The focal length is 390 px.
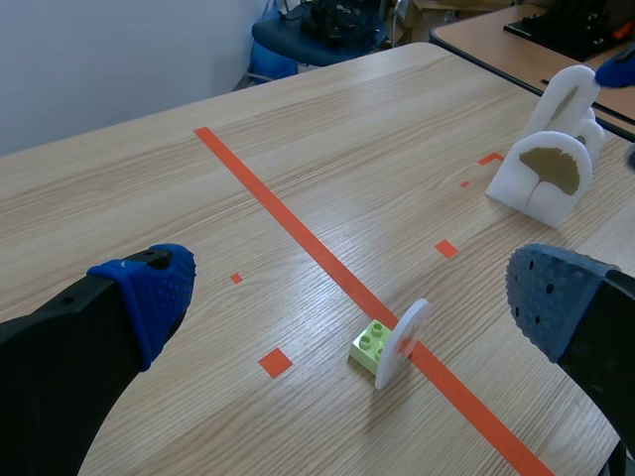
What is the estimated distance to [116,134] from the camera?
0.484 metres

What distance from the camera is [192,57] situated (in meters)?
1.386

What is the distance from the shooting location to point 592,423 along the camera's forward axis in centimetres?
30.4

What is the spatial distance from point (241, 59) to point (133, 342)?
72.68 inches

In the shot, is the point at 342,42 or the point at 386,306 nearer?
the point at 386,306

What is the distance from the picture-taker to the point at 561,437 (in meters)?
0.294

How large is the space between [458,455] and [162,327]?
0.860 feet

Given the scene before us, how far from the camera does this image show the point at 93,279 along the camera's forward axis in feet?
0.278

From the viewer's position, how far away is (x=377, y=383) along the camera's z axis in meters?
0.291

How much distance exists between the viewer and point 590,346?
0.083 m

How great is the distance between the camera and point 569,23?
2.802 ft

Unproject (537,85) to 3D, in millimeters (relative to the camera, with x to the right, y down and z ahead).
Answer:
(386, -287, 689)

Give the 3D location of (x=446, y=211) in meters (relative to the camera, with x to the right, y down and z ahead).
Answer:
(0.145, -0.040, 0.450)

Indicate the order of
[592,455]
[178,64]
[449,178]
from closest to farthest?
[592,455]
[449,178]
[178,64]

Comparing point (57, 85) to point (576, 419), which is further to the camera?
point (57, 85)

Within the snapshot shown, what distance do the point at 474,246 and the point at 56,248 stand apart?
41.8cm

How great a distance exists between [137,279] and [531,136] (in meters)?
0.437

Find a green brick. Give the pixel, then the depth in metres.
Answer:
[369, 345], 0.309 metres
